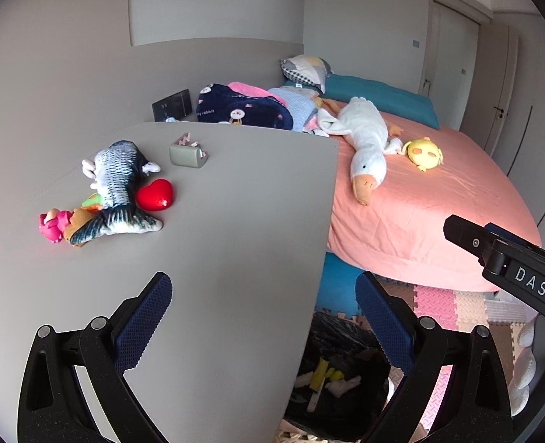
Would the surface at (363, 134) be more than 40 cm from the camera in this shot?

yes

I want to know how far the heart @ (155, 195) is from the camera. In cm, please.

roughly 23.5 cm

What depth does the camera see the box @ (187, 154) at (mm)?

roughly 298 mm

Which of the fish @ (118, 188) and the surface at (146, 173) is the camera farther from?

the surface at (146, 173)

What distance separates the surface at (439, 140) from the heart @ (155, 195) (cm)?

roughly 181.3 cm

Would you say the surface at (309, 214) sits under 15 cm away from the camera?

no

